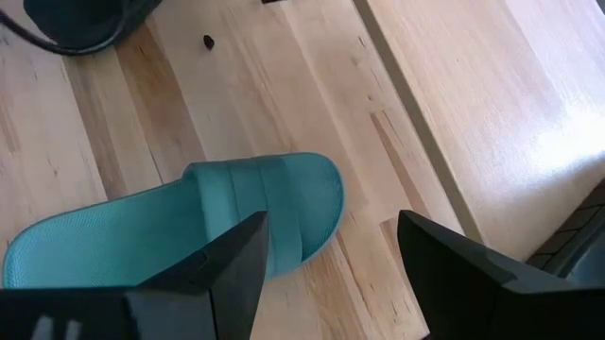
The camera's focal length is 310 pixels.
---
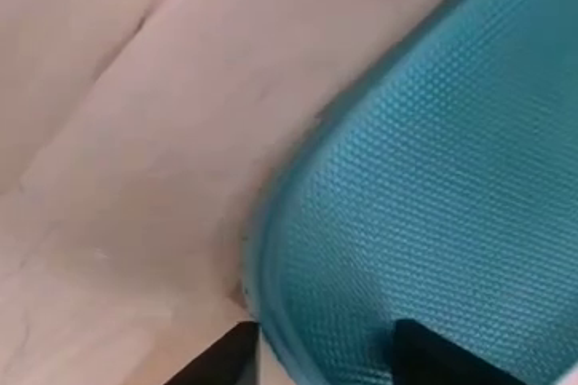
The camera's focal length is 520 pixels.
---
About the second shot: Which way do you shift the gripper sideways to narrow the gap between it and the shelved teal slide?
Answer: Right.
